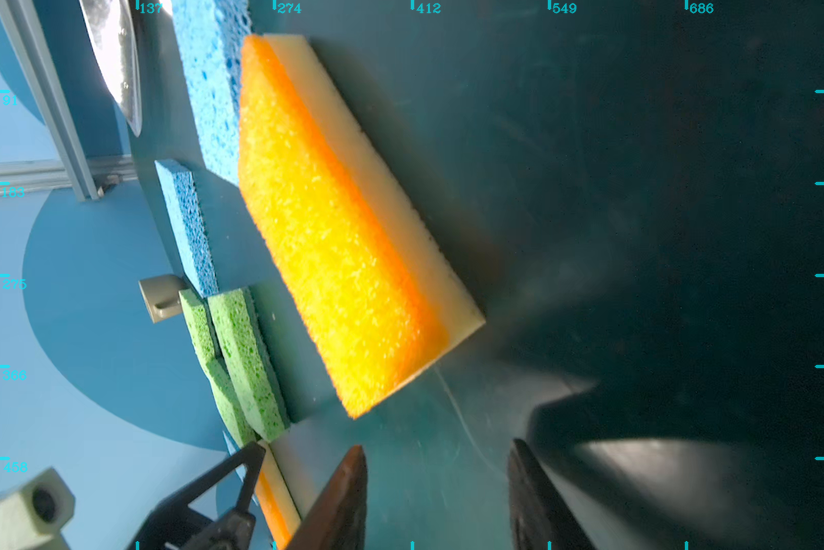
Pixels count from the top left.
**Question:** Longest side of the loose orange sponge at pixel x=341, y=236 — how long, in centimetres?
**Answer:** 11.1

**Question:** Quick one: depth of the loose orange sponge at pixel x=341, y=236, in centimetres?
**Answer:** 10.0

